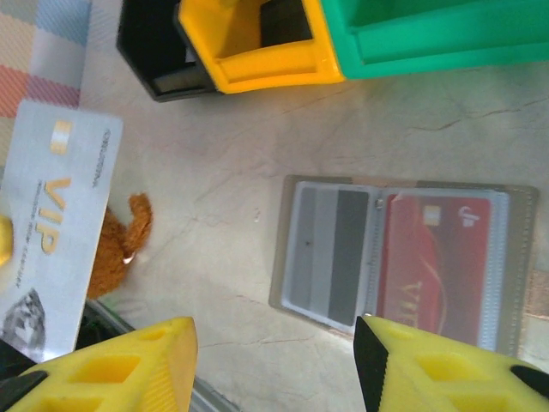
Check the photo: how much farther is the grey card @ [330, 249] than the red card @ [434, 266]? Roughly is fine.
~4 centimetres.
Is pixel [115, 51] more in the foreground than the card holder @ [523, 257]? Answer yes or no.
No.
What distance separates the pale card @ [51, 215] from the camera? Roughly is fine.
~11 centimetres.
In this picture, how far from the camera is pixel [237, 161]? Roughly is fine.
~31 centimetres.
